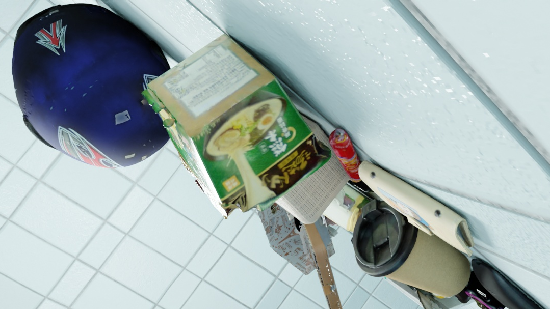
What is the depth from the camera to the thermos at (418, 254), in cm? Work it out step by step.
Opposite edges: (355, 223), (461, 292)
Actual size across the view ~ 14.9 cm
Size in the image = sqrt((461 - 355)**2 + (292 - 223)**2) = 126 px
Focal length ~ 470 px
Depth = focal length * actual size / size in the image = 470 * 14.9 / 126 = 55.6 cm
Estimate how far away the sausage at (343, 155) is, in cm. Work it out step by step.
Opposite edges: (334, 130), (360, 181)
Actual size across the view ~ 5.8 cm
Size in the image = sqrt((360 - 334)**2 + (181 - 130)**2) = 57 px
Depth = focal length * actual size / size in the image = 470 * 5.8 / 57 = 47.8 cm
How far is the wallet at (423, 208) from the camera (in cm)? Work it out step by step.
Opposite edges: (358, 174), (474, 243)
Actual size across the view ~ 13.1 cm
Size in the image = sqrt((474 - 358)**2 + (243 - 174)**2) = 135 px
Depth = focal length * actual size / size in the image = 470 * 13.1 / 135 = 45.6 cm
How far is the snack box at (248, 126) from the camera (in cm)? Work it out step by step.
Opposite edges: (185, 59), (285, 193)
Actual size across the view ~ 14.3 cm
Size in the image = sqrt((285 - 185)**2 + (193 - 59)**2) = 167 px
Depth = focal length * actual size / size in the image = 470 * 14.3 / 167 = 40.2 cm
